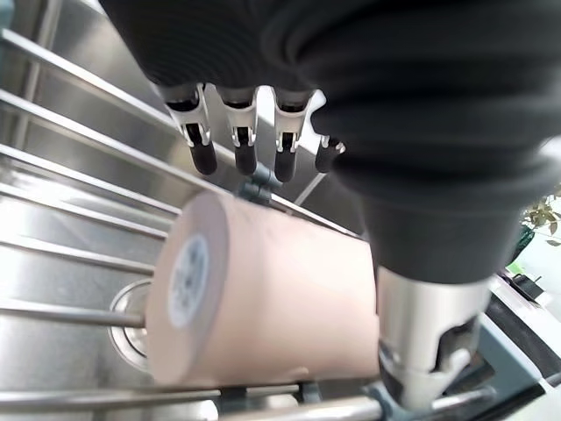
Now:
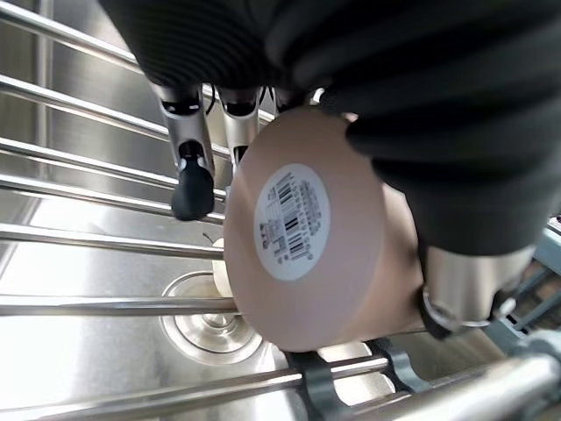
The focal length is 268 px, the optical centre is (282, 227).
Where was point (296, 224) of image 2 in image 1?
moved
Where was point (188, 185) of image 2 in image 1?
moved
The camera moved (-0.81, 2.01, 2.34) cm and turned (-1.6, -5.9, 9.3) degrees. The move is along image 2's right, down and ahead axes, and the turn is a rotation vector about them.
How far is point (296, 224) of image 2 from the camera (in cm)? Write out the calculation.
Match in image 1: it moved, so can't triangulate
Estimated depth ≈ 8.6 cm
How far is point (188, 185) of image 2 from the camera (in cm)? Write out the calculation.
Match in image 1: it moved, so can't triangulate
Estimated depth ≈ 11.7 cm
